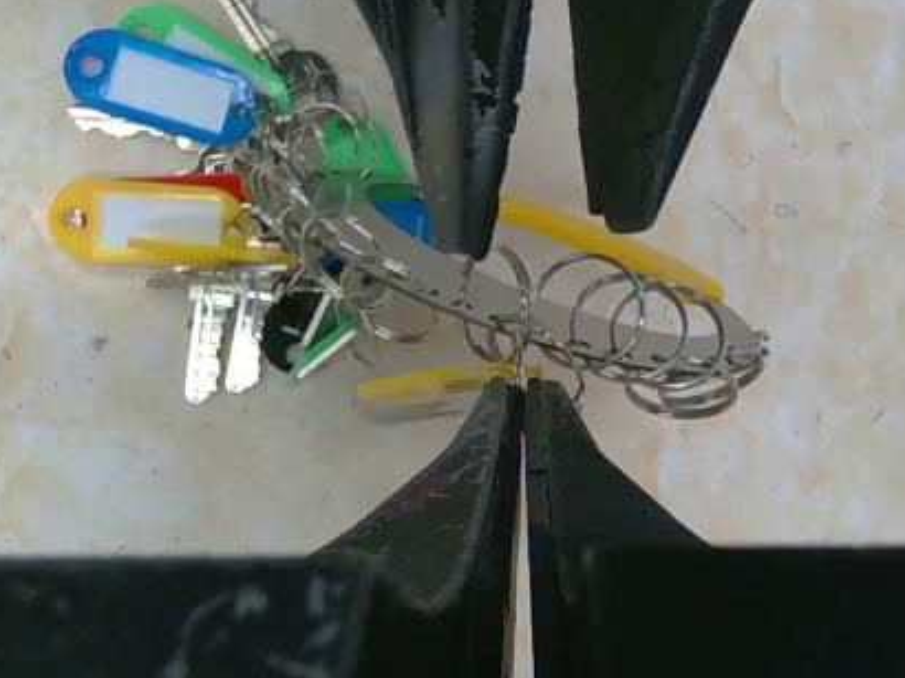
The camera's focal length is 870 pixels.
Please say which way the blue tag located at (133, 78) must be moved horizontally for it to be centred in this photo.

right

To get to the blue tag located at (133, 78), what vertical direction in the photo does the yellow tag located at (107, 221) need to move in?

up

Is the yellow tag located at (107, 221) narrow enough to fit between the fingers when they open to 0.01 m? Reply YES or NO.

NO

